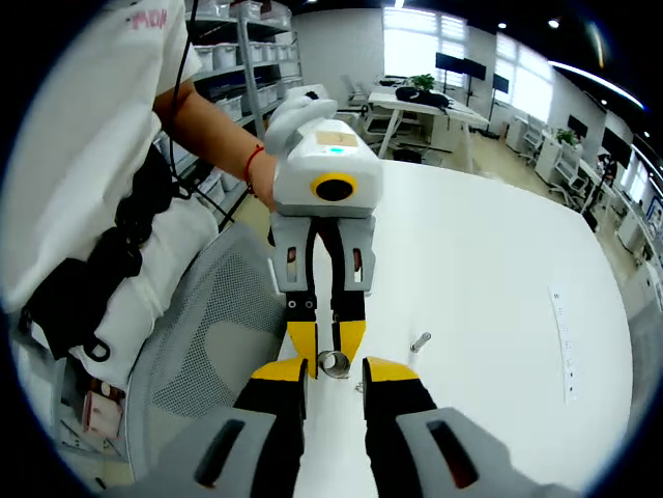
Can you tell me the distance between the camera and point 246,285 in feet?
1.06

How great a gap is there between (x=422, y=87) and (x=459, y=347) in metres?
2.90

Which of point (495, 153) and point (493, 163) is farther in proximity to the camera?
point (495, 153)

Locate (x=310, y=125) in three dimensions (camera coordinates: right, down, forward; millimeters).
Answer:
(-17, -88, 126)

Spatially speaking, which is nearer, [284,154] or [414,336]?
[284,154]

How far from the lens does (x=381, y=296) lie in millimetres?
372

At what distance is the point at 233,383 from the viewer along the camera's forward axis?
0.28 metres

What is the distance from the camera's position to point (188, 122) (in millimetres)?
197

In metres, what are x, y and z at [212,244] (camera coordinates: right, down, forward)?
(-0.173, -0.018, 0.274)

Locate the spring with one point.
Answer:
(334, 361)

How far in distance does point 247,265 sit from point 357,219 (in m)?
0.22

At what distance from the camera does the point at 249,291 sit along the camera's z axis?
1.079 feet

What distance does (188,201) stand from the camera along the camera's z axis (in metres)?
0.24

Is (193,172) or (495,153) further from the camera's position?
(495,153)

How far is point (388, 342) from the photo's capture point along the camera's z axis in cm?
31.8

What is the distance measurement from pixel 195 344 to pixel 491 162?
3604mm

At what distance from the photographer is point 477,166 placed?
2240 millimetres

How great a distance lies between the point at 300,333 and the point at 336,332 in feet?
0.09
